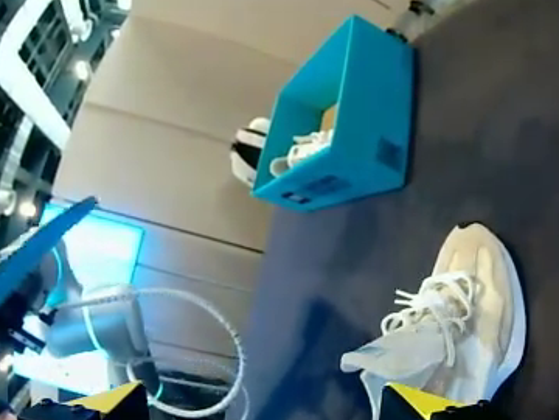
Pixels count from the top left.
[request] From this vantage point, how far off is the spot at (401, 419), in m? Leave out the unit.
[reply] 0.082
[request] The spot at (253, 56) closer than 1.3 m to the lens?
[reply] nope
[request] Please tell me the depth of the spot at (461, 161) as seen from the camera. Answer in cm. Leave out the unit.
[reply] 38.7
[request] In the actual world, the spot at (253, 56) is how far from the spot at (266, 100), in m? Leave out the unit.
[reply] 0.375
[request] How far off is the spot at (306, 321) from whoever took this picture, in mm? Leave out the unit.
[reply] 634
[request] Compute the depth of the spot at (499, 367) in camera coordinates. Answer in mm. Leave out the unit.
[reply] 218
